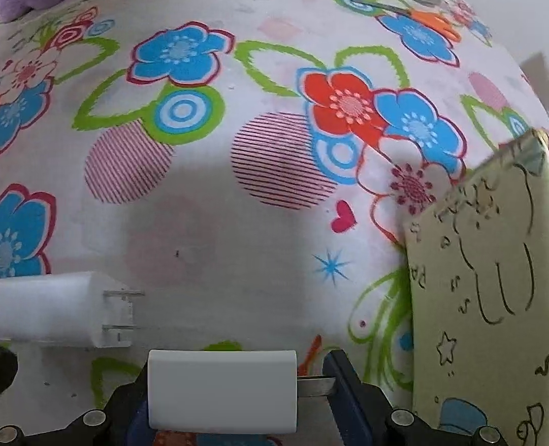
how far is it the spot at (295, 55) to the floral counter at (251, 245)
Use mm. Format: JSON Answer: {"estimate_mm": 149}
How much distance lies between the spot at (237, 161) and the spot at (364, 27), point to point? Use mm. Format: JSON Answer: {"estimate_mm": 194}
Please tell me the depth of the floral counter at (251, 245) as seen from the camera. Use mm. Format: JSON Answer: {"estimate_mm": 149}
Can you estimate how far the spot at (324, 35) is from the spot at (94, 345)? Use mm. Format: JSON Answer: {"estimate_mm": 258}
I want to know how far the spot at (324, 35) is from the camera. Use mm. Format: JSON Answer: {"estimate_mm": 221}
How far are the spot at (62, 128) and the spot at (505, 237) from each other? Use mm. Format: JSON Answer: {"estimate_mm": 240}
